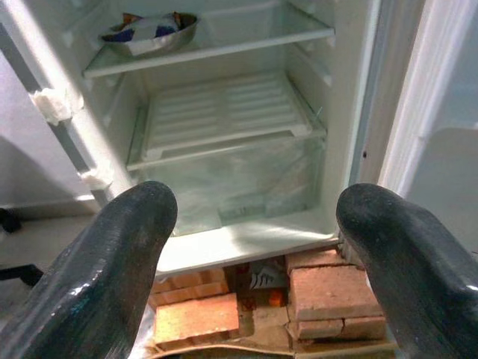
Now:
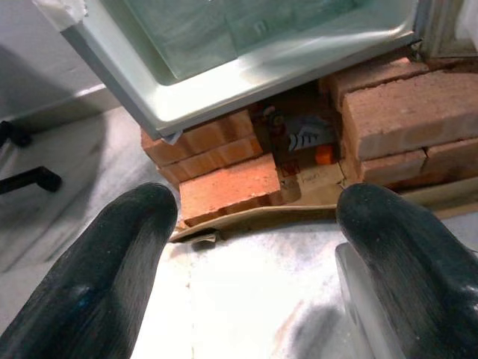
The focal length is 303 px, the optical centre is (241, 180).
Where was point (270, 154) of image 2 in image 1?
[234, 293]
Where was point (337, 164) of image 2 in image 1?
[285, 308]
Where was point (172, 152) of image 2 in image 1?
[159, 286]
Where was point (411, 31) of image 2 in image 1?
[337, 238]
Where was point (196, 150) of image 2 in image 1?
[177, 286]
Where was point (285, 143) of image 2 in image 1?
[247, 281]
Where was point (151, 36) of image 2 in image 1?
hidden
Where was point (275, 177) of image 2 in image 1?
[235, 315]
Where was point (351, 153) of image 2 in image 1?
[293, 309]
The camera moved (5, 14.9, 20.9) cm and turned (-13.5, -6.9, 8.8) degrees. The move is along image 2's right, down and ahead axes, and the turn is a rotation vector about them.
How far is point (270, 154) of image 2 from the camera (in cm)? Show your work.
Same point in image 1: (234, 293)
Lens distortion: small
Without the rotation = (234, 293) rotated by (13.5, 6.9, -8.8) degrees = (281, 215)
Disparity in y = 215 − 154 = 61 px
Pixels from centre = 215 − 180 = 35 px
Depth = (focal length × move down − pixels from centre × move ahead) ÷ disparity = (303 × 14.9 − 35 × 20.9) ÷ 61 = (4514.7 − 731.5) ÷ 61 = 3783.2 ÷ 61 = 62.0 cm
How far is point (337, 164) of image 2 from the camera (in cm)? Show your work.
Same point in image 1: (285, 308)
Lens distortion: small
Without the rotation = (285, 308) rotated by (13.5, 6.9, -8.8) degrees = (332, 222)
Disparity in y = 222 − 164 = 58 px
Pixels from centre = 222 − 180 = 42 px
Depth = (focal length × move down − pixels from centre × move ahead) ÷ disparity = (303 × 14.9 − 42 × 20.9) ÷ 58 = (4514.7 − 877.8) ÷ 58 = 3636.9 ÷ 58 = 62.7 cm
